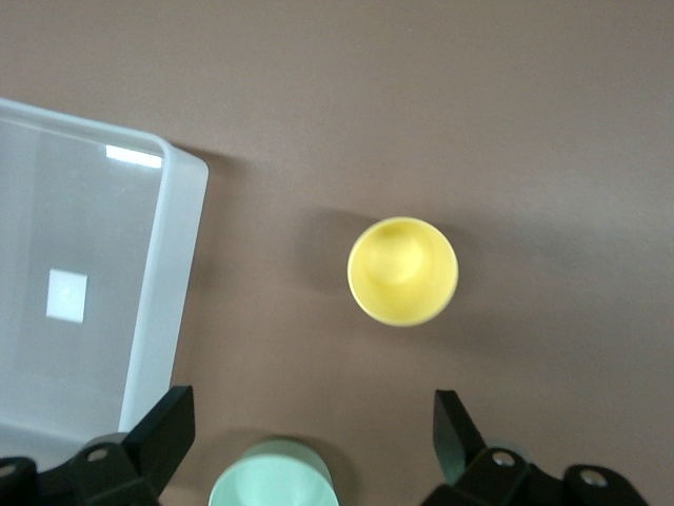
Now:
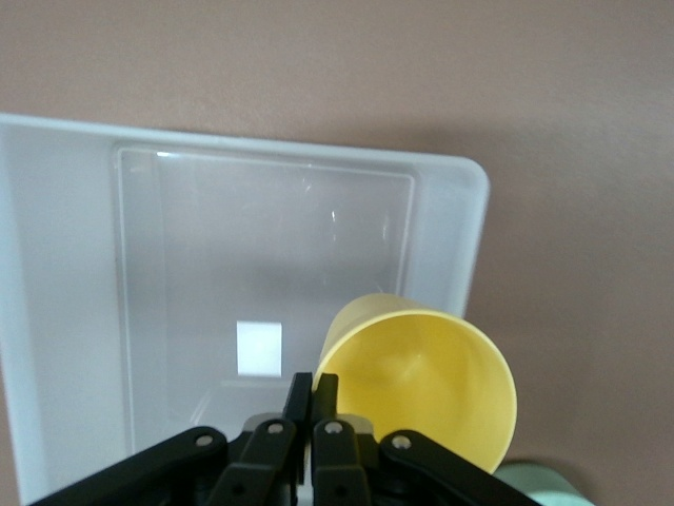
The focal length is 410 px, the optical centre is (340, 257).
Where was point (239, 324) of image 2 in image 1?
[52, 271]
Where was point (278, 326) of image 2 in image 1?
[84, 277]
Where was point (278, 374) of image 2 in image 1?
[80, 320]
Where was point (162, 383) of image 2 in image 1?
out of view
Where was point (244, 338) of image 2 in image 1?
[55, 285]
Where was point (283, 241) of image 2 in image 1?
[94, 207]
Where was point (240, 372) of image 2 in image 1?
[48, 314]
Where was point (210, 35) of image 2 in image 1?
[52, 39]
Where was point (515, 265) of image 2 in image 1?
[280, 253]
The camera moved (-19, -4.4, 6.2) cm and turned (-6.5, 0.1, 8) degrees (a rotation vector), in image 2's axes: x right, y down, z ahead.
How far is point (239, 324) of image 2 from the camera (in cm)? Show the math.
Same point in image 1: (52, 271)
Lens distortion: small
With the camera's turn undone = (52, 271) rotated by (6.5, -0.1, -8) degrees = (53, 265)
Parallax in x = 53 - 239 = -186 px
Pixels from centre = 53 - 340 = -287 px
Depth = (focal length * move right - pixels from centre * move ahead) / parallax = (410 * (-19) - (-287) * 6.2) / (-186) = (-7790 - (-1779.4)) / (-186) = -6010.6 / (-186) = 32.3 cm
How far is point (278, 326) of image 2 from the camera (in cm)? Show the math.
Same point in image 1: (84, 277)
Lens distortion: small
With the camera's turn undone = (84, 277) rotated by (6.5, -0.1, -8) degrees = (86, 266)
Parallax in x = 86 - 278 = -192 px
Pixels from centre = 86 - 340 = -254 px
Depth = (focal length * move right - pixels from centre * move ahead) / parallax = (410 * (-19) - (-254) * 6.2) / (-192) = (-7790 - (-1574.8)) / (-192) = -6215.2 / (-192) = 32.4 cm
